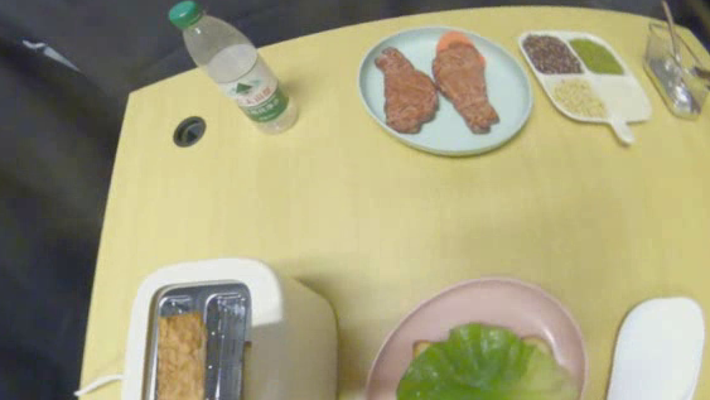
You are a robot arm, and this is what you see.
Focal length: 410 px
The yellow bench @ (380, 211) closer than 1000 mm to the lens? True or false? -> true
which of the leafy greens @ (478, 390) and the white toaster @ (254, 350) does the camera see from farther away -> The leafy greens lies farther out.
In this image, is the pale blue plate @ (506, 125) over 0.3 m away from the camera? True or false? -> true
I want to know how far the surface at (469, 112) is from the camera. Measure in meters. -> It's 0.47 m away.
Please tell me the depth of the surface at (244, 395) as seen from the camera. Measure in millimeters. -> Depth: 205 mm.
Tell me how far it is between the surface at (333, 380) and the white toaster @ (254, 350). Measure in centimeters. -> Roughly 16 cm in a straight line.
